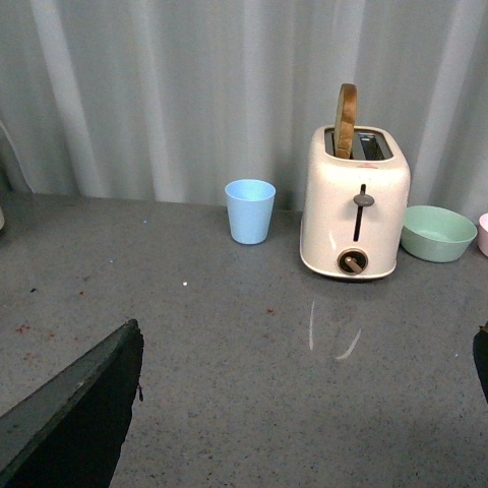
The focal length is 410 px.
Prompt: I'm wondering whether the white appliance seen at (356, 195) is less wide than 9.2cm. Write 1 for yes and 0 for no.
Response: 0

